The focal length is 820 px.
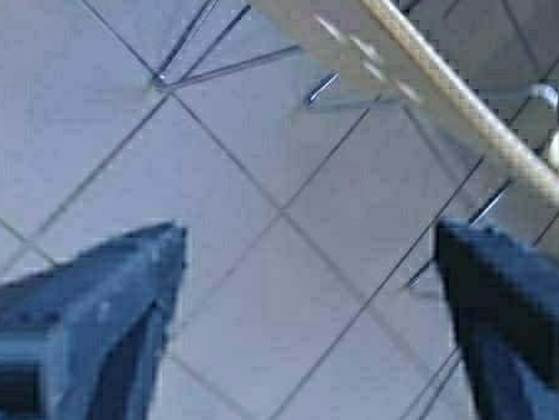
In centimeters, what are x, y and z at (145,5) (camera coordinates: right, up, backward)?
(-18.0, 27.4, -110.8)

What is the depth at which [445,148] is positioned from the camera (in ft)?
4.683

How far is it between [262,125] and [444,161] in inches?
14.64

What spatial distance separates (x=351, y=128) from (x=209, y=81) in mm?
262

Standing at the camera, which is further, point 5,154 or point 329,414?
point 329,414

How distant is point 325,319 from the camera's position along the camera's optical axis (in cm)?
141.7

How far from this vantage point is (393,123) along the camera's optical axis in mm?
1359

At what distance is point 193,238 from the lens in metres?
1.259

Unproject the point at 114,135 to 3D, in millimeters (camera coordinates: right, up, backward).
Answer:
(-227, 102, -1140)

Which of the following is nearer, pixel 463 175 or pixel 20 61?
pixel 20 61

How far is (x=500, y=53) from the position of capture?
1.411 metres

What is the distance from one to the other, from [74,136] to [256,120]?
27.2cm

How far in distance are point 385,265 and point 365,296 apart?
0.214 feet

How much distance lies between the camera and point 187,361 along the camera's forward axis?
4.287ft

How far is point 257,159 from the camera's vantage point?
1259mm

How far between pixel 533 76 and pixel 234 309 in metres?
0.678

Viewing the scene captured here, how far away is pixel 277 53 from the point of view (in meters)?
1.207

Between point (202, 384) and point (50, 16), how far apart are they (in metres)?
0.620

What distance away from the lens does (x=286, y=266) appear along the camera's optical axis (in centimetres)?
134.4

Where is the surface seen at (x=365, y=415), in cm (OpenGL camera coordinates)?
(16.0, -38.4, -152.2)
